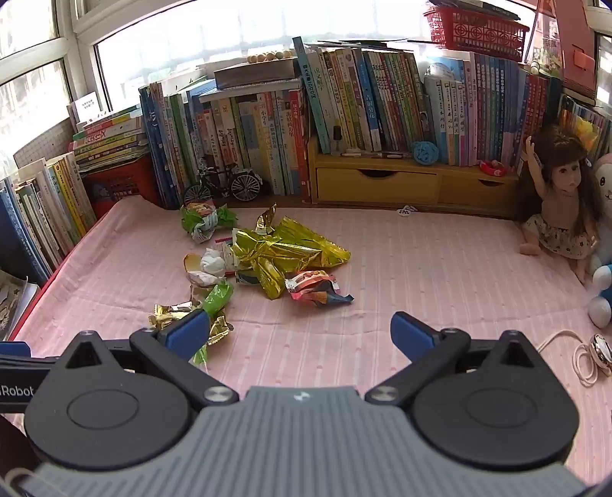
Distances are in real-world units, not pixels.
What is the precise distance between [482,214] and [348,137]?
32.3 centimetres

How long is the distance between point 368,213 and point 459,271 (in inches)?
8.20

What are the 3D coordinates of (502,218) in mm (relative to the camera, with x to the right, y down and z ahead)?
(423, -56, 501)

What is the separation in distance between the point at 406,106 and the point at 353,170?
0.170 metres

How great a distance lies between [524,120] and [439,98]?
0.203 m

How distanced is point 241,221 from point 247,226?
0.072 feet

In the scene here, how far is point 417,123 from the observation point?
19.61 inches

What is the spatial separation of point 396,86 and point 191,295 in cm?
51.4

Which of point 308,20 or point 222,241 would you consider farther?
point 308,20

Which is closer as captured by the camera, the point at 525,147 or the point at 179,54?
the point at 525,147

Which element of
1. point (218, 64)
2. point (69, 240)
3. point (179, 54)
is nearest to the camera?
point (69, 240)

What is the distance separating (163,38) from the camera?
61.8 centimetres

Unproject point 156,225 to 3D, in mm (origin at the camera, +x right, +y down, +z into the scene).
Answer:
(-321, -42, 565)

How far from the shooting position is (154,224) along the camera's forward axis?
0.568 m

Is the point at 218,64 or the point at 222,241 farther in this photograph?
the point at 218,64

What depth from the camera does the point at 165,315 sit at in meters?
0.344

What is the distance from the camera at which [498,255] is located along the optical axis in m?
0.413

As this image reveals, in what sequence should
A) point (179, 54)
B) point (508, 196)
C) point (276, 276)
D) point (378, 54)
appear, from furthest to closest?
point (179, 54) → point (508, 196) → point (378, 54) → point (276, 276)

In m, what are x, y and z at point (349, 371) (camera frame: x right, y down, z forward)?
(0.053, 0.144, 0.301)

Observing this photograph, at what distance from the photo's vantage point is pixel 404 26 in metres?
0.530

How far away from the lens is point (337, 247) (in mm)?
437

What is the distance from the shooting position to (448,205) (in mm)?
520

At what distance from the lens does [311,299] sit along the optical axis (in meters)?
0.358
